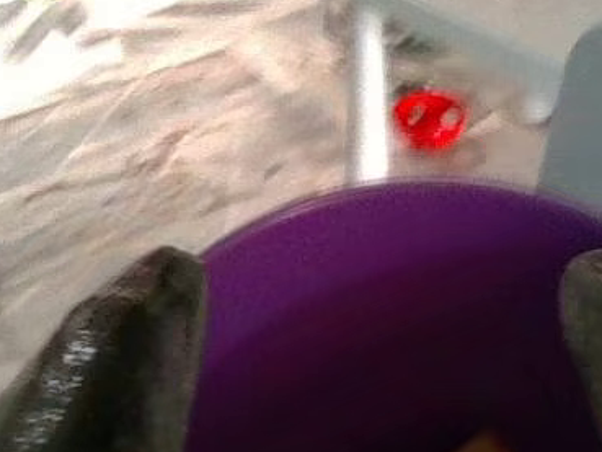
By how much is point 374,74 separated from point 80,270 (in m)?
0.630

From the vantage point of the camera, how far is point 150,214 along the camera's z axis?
4.271ft

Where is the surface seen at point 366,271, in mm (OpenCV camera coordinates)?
(36, 25, 368)

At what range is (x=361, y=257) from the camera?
361 mm

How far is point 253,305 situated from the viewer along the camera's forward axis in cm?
34.9

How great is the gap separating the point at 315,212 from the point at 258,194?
3.196 feet

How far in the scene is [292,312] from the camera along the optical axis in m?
0.366

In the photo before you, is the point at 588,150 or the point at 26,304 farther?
the point at 26,304

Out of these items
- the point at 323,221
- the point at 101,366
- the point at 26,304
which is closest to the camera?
the point at 101,366

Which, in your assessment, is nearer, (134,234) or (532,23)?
(532,23)

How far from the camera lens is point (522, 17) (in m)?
0.753

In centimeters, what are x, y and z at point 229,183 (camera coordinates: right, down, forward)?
(-14.4, -8.5, 134.0)

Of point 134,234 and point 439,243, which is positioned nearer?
point 439,243

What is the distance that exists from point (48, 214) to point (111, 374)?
136.2 cm

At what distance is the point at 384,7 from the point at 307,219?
60.7 cm

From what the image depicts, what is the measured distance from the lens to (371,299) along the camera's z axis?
14.91 inches

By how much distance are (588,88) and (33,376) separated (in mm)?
404

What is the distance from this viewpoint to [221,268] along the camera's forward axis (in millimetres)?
323

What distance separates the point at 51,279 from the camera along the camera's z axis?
1.208 metres

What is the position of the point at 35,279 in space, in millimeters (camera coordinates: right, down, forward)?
(-477, 97, 1212)

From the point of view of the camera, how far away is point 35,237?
4.250 ft

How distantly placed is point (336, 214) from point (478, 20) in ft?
1.676

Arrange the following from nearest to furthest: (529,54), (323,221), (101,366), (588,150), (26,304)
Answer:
(101,366), (323,221), (588,150), (529,54), (26,304)
